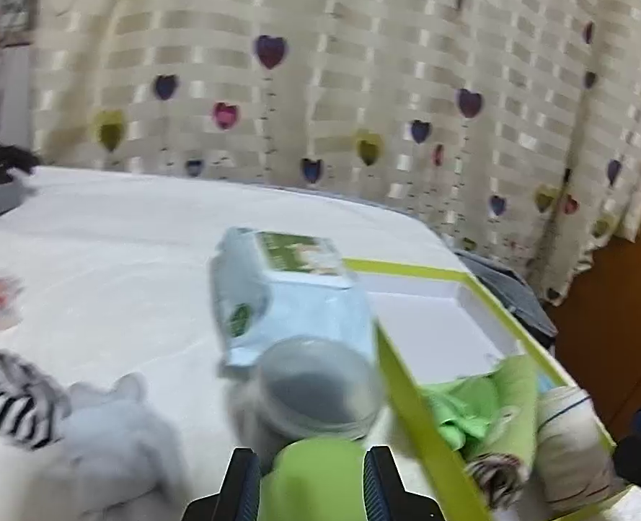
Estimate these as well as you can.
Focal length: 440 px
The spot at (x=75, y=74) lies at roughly 570 millimetres from the camera.
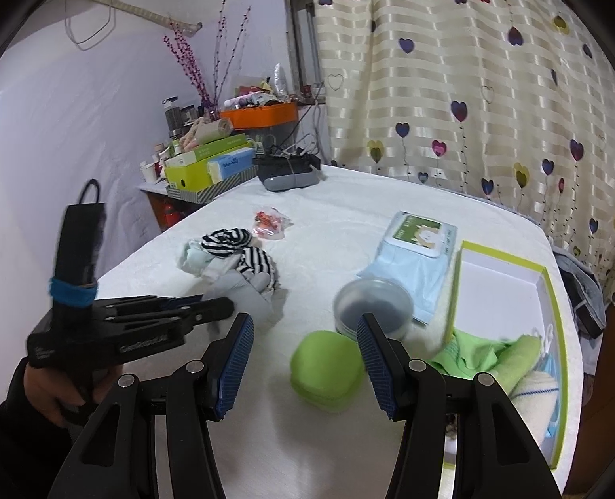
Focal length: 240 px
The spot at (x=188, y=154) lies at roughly 587 millimetres from the camera.
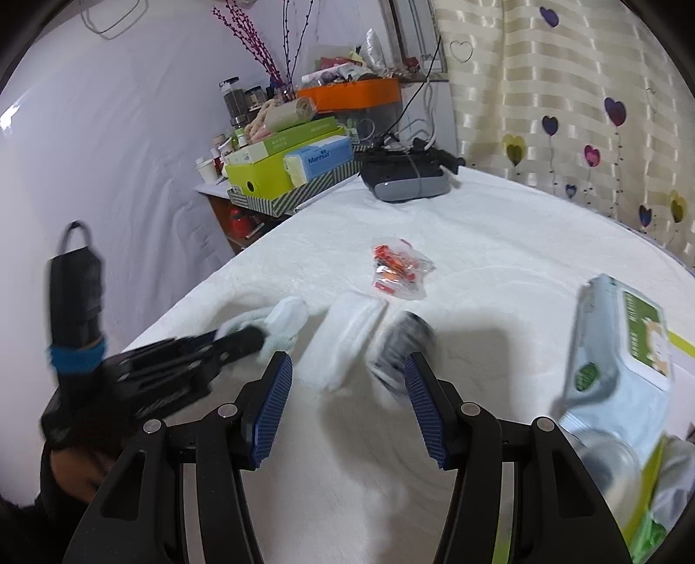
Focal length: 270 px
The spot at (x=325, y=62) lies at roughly 564 millimetres from the camera.
